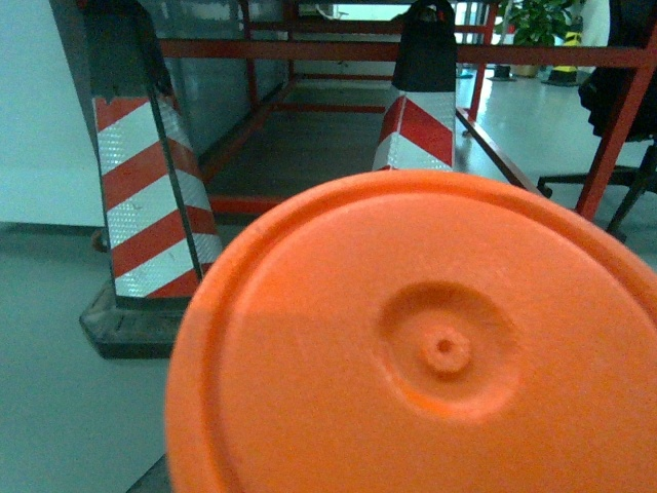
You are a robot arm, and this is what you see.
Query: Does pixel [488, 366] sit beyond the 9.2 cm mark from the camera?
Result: no
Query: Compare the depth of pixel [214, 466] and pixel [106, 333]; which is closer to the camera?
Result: pixel [214, 466]
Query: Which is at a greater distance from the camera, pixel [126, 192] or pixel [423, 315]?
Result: pixel [126, 192]
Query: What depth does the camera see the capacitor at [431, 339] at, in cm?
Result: 6.8 cm
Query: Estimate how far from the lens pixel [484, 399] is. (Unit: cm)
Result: 6.7 cm
